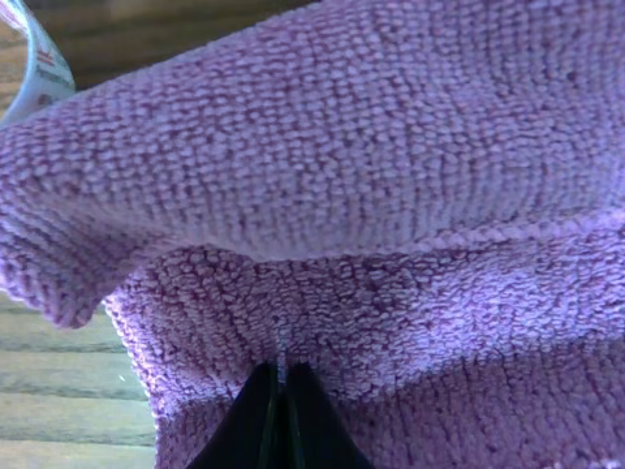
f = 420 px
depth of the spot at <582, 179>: 7.5 centimeters
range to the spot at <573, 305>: 9.0 centimeters
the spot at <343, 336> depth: 9.0 centimeters
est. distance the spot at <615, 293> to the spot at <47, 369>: 12.6 centimeters
